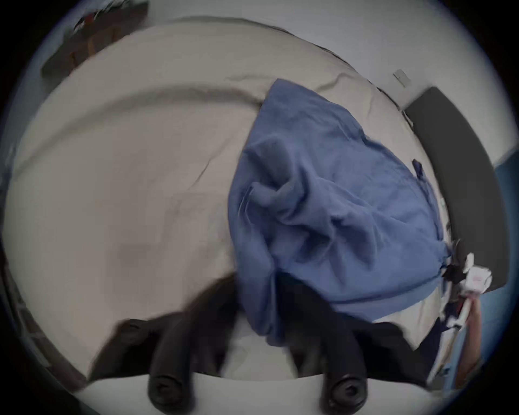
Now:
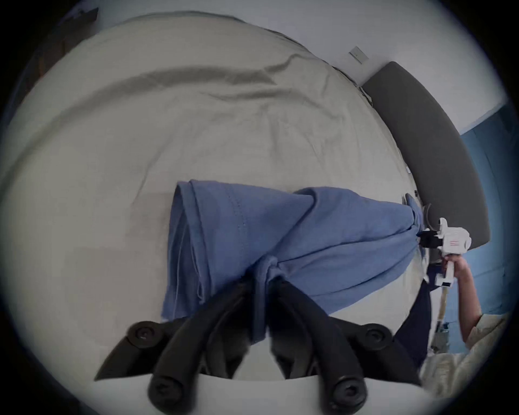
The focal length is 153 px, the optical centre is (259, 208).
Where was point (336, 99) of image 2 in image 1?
[380, 122]
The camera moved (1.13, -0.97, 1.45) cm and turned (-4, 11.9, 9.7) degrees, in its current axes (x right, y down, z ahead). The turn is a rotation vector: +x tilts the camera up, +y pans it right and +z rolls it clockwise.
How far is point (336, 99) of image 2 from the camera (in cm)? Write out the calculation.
In image 1: (380, 122)
Lens distortion: too large to triangulate
Estimated depth ≈ 32.6 cm
